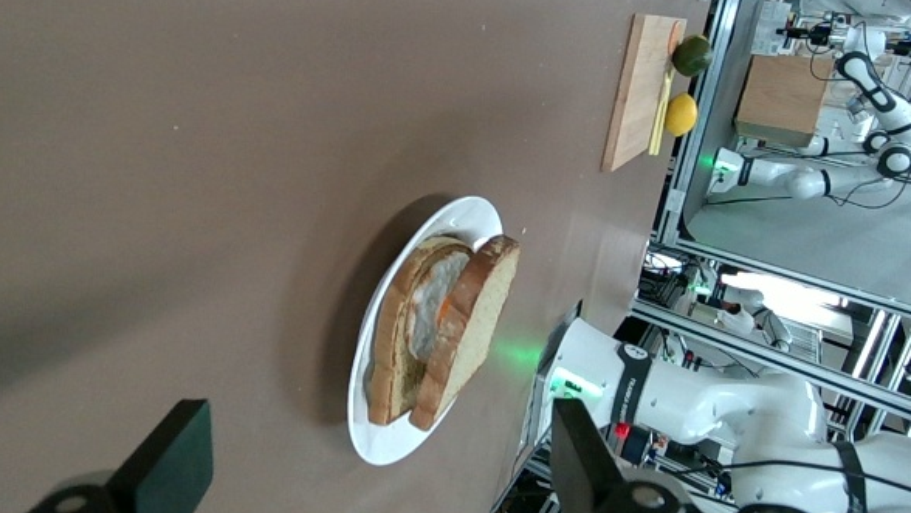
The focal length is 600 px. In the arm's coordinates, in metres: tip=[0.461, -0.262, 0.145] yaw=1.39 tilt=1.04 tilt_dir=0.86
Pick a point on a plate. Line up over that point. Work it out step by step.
Plate: pixel (386, 433)
Going straight down, the gripper lands at: (76, 239)
Offset right in the picture ≈ 0.151 m
Offset up in the picture ≈ -0.270 m
Picture right, in the arm's axes = (cos(yaw), sin(yaw)) = (cos(1.39), sin(1.39)) = (0.180, 0.984)
Picture up, in the arm's axes = (-sin(yaw), cos(yaw)) = (-0.984, 0.180)
Move = offset right * picture right + offset up * picture up = 0.151 * (0.180, 0.984) + (-0.270) * (-0.984, 0.180) = (0.293, 0.100) m
Target = tip + move = (0.461, -0.262) + (0.293, 0.100) = (0.754, -0.162) m
Distance to move = sqrt(0.293^2 + 0.100^2) = 0.310 m
Lined up before the move (within 0.02 m)? 0.310 >= 0.02, so no
